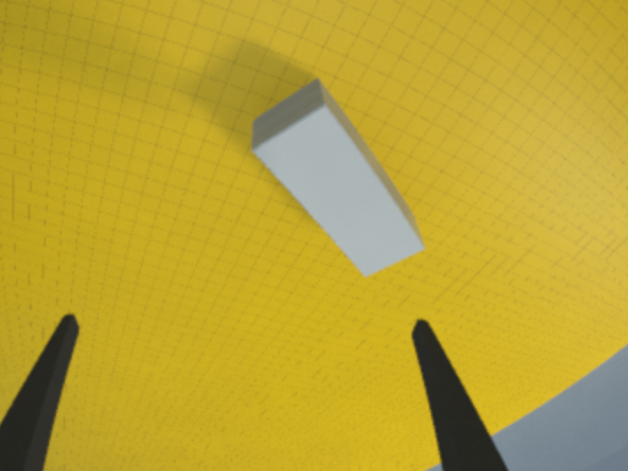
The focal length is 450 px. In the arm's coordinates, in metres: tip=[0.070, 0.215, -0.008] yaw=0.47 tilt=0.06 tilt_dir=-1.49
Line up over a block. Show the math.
Block: at (336, 178)
Spot straight below the gripper: (251, 188)
Offset right in the image ~ 0.028 m
Offset up in the image ~ 0.022 m
Image right, in the arm's axes = (cos(yaw), sin(yaw)) = (cos(0.47), sin(0.47)) = (0.892, 0.453)
Image up, in the arm's axes = (-sin(yaw), cos(yaw)) = (-0.453, 0.892)
Move = offset right * image right + offset up * image up = 0.028 * (0.892, 0.453) + 0.022 * (-0.453, 0.892) = (0.015, 0.032) m
Goal = tip + move = (0.070, 0.215) + (0.015, 0.032) = (0.085, 0.247) m
Distance to move = sqrt(0.015**2 + 0.032**2) = 0.035 m
Already lined up (within 0.02 m)? 0.035 >= 0.02, so no
